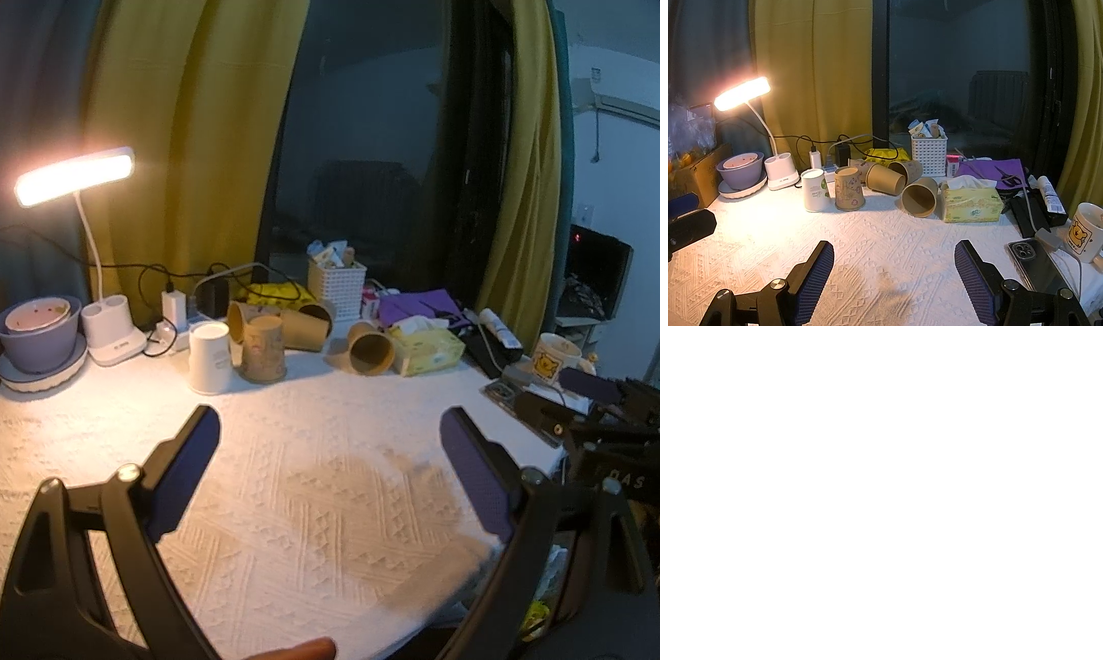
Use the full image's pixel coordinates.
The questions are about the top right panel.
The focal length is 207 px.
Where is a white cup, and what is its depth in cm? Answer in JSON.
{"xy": [814, 190], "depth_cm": 43.0}
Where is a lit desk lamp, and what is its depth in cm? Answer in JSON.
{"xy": [743, 93], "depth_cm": 34.3}
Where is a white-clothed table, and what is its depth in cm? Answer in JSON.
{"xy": [883, 303], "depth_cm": 24.7}
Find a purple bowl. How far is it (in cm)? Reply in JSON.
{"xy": [741, 169], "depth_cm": 45.0}
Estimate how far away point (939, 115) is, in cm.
74.2
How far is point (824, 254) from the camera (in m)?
0.10
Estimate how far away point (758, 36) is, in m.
0.34
